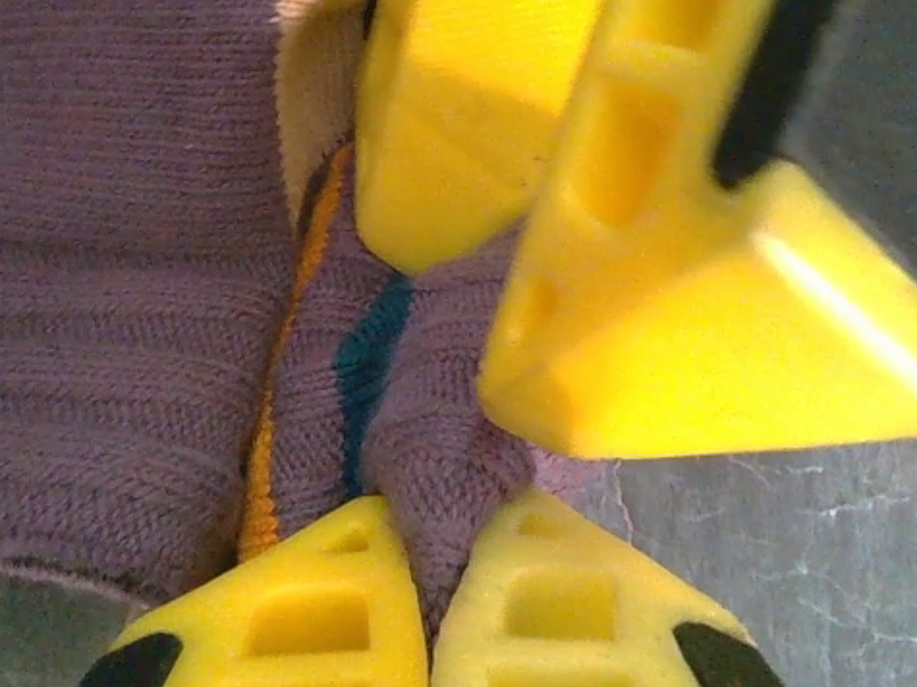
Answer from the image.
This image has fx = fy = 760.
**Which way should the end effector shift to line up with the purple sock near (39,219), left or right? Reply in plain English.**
Relative to the gripper, the purple sock near (39,219) is on the left.

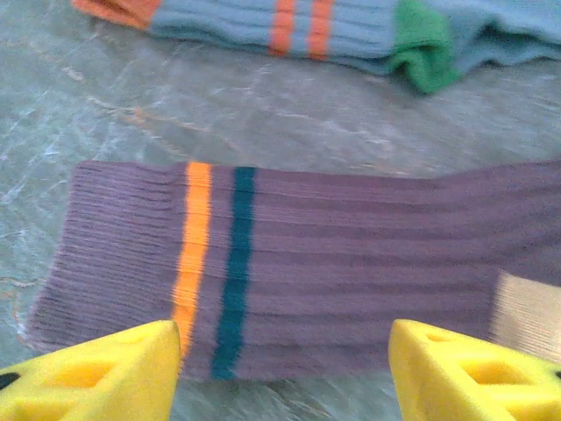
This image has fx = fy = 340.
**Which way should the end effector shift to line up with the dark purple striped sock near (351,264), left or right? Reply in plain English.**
Relative to the gripper, the dark purple striped sock near (351,264) is on the right.

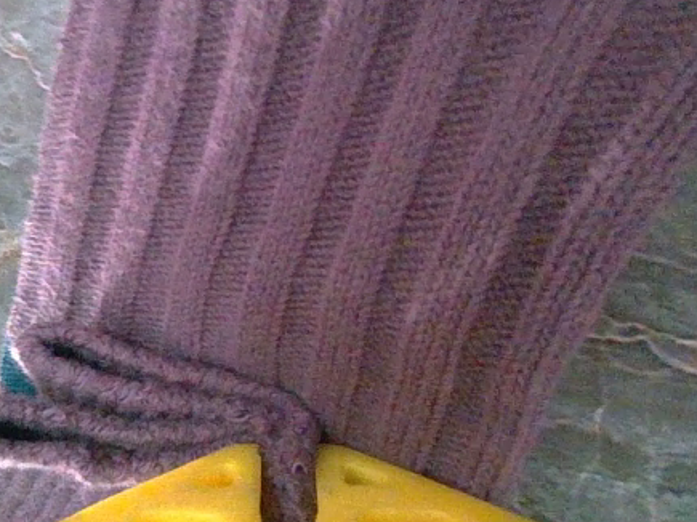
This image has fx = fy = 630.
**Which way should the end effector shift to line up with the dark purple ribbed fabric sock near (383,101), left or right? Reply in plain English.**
Relative to the gripper, the dark purple ribbed fabric sock near (383,101) is on the right.

